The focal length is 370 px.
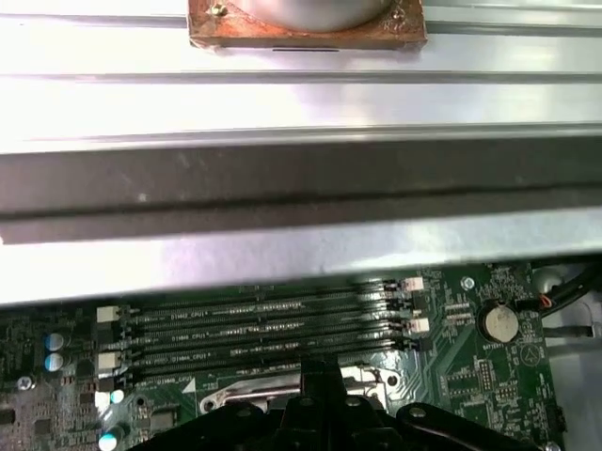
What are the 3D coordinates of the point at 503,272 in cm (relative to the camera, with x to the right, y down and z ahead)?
(12.0, 2.6, 21.7)

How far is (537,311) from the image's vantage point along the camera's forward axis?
0.212 m

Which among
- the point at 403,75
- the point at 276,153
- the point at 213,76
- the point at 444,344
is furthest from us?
the point at 403,75

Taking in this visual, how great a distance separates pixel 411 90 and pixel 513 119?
77 millimetres

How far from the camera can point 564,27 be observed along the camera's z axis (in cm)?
27.6

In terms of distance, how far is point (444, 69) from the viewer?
10.07 inches

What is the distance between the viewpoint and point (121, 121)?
217 millimetres

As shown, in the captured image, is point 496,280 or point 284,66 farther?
point 284,66

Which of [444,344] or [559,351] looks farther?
[559,351]

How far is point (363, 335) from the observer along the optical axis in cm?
19.6

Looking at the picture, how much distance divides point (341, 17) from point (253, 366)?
0.691 feet

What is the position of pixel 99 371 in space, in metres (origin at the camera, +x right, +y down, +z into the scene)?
(-0.087, 0.062, 0.162)

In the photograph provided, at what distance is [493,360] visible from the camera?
20.7cm

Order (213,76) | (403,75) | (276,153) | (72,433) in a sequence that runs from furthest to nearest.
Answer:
(403,75) → (213,76) → (72,433) → (276,153)

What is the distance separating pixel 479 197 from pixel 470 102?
237mm

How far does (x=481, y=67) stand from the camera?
0.857 ft

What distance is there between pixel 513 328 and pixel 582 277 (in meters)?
0.071

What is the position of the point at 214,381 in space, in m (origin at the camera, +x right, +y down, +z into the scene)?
(-0.041, 0.075, 0.183)

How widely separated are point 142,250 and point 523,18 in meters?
0.329

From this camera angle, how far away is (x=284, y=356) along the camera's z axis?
0.189 meters

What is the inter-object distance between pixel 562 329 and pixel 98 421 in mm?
270

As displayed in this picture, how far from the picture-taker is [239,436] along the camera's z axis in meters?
0.095

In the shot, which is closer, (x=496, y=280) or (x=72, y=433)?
(x=72, y=433)
